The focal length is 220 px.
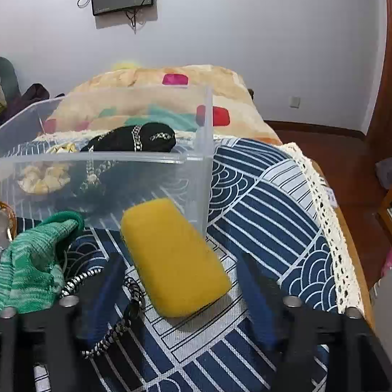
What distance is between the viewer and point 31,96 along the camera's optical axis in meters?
0.61

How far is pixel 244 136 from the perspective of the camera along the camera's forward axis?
17.92 inches

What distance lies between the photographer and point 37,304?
76 millimetres

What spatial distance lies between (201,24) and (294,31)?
651 mm

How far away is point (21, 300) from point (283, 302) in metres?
0.12

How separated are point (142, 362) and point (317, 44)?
1865 millimetres

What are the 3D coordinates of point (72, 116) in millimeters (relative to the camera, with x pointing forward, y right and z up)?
(260, -169, 112)

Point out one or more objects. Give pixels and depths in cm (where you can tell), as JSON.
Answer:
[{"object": "black-and-white cord", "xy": [116, 321]}, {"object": "yellow sponge", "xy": [170, 252], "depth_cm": 10.5}, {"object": "clear plastic box", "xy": [70, 161]}, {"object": "green knit cloth", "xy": [34, 260], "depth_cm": 9.2}]

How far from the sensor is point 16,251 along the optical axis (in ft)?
0.28

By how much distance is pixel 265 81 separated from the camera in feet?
4.58

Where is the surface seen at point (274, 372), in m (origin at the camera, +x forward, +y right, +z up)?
(0.088, 0.046, -0.096)

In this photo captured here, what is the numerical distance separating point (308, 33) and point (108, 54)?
140.2 cm

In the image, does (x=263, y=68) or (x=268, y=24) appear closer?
(x=268, y=24)

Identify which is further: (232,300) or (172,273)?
(232,300)

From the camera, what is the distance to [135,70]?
2.282ft

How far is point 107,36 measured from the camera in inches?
42.90

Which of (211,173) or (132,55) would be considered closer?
(211,173)

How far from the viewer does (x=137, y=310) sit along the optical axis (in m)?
0.12
